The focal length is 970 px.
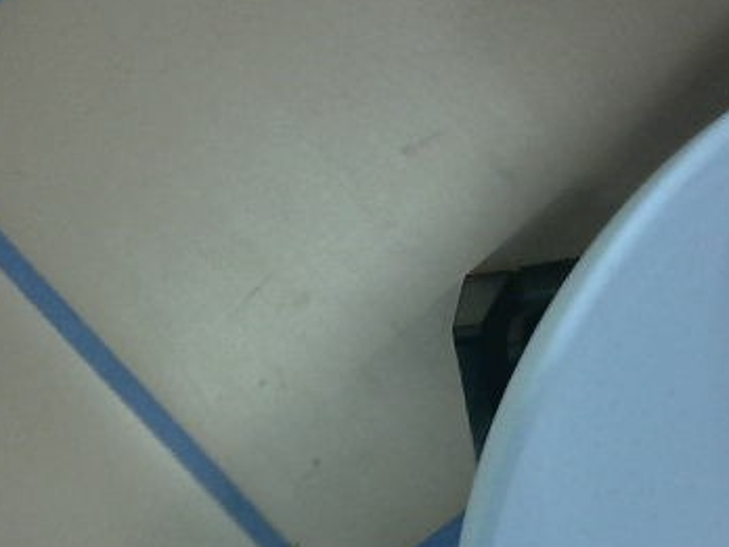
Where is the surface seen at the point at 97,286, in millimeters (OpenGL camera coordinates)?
(-90, -4, -330)

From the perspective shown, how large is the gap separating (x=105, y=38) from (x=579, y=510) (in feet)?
0.697

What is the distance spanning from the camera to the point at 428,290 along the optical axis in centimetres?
31.6

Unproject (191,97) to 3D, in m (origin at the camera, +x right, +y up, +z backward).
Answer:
(-0.055, 0.056, -0.315)

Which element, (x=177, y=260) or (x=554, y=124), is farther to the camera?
(x=177, y=260)

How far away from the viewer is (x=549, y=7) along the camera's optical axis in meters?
0.295

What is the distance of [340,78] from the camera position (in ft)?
1.008

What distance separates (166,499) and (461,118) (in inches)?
6.58

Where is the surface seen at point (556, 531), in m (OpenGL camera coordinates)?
(0.039, -0.052, -0.195)

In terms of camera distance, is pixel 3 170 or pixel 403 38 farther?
pixel 3 170

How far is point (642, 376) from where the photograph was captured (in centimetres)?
19.7

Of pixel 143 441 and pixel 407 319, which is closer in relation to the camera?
pixel 407 319

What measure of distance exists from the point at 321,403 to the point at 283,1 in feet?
0.429

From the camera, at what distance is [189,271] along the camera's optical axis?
1.067ft

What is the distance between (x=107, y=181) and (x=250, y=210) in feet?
0.159

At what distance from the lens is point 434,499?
0.328 metres

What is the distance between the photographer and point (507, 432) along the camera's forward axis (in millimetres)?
175

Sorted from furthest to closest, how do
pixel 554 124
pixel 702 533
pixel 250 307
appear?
pixel 250 307
pixel 554 124
pixel 702 533

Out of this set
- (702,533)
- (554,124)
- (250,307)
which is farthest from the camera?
(250,307)

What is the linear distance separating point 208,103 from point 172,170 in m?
0.025

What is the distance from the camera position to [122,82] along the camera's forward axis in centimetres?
31.6

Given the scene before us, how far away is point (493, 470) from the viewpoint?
0.174 meters

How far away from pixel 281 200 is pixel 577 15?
108mm
